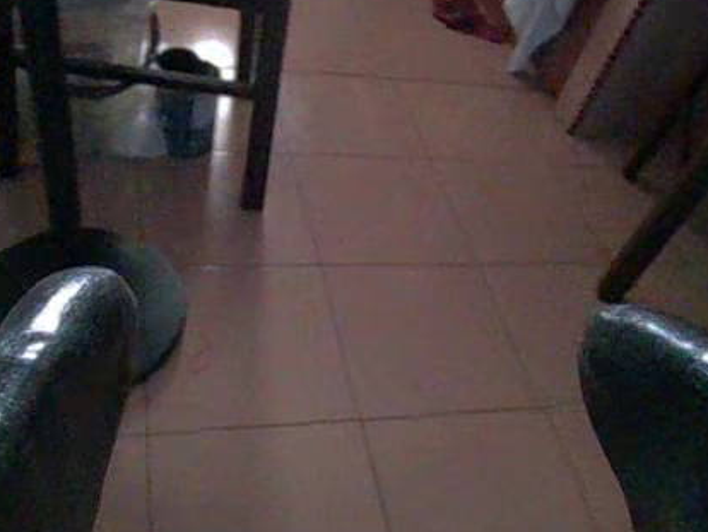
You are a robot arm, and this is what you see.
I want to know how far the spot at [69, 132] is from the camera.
About 73.4 cm
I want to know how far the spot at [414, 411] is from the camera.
About 95.6 cm
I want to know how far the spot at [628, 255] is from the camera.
About 115.3 cm
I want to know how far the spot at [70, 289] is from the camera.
About 8.8 cm
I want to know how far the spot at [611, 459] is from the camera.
About 9.6 cm
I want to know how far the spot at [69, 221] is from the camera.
About 80.2 cm
